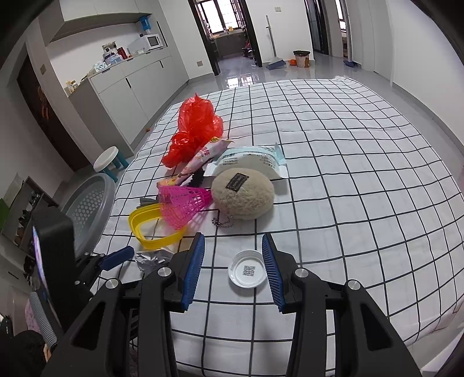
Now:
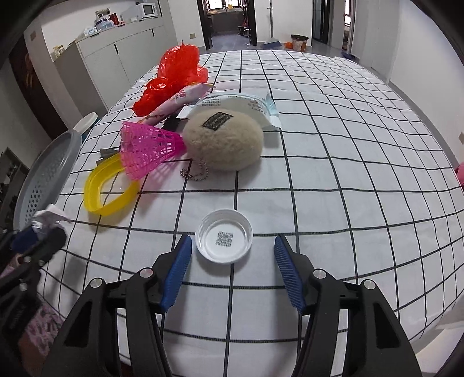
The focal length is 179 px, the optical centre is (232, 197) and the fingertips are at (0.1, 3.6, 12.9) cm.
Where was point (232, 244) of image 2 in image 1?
[254, 274]
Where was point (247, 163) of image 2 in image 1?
[263, 213]
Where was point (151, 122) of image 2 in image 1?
[183, 179]
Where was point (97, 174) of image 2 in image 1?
[136, 216]
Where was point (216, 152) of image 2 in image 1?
[238, 208]
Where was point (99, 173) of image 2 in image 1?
[137, 215]
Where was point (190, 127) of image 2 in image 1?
[217, 188]
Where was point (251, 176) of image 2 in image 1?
[266, 221]
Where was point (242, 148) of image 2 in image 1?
[258, 204]
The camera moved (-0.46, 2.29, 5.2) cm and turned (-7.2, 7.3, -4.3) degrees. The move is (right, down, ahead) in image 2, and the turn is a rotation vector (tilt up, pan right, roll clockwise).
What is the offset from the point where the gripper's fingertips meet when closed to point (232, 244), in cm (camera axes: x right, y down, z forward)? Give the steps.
In image 1: (254, 274)
Lens distortion: small
Corrected for the turn = (254, 274) rotated by (7.2, -7.3, 4.3) degrees = (226, 249)
Shift in x = 226 - 232 = -6 px, too small to triangulate
Estimated depth: about 12.7 cm
Right of the camera = (x - centre x) * depth / focal length = (232 - 232) * 12.7 / 179 = 0.0 cm
Down from the camera = (y - centre y) * depth / focal length = (244 - 197) * 12.7 / 179 = 3.3 cm
From the fingertips = (right, down, depth) - fingertips = (0.0, 3.3, 12.7) - (0.1, 3.6, 12.9) = (-0.1, -0.3, -0.2) cm
Between the fingers? yes
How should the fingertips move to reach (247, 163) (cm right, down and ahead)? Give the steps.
In image 1: (263, 213)
Lens distortion: small
Corrected for the turn = (263, 213) rotated by (7.2, -7.3, 4.3) degrees = (239, 192)
Shift in y = 192 - 163 = 29 px
Pixels from centre = 192 - 197 = -5 px
Depth = (focal length * move down - pixels from centre * move ahead) / shift = (179 * 2.29 - (-5) * 5.2) / 29 = (409.91 - (-26)) / 29 = 435.91 / 29 = 15.0 cm
Right of the camera = (x - centre x) * depth / focal length = (247 - 232) * 15.0 / 179 = 1.3 cm
Down from the camera = (y - centre y) * depth / focal length = (163 - 197) * 15.0 / 179 = -2.8 cm
From the fingertips = (right, down, depth) - fingertips = (1.3, -2.8, 15.0) - (0.1, 3.6, 12.9) = (1.2, -6.4, 2.1) cm
Between the fingers? no
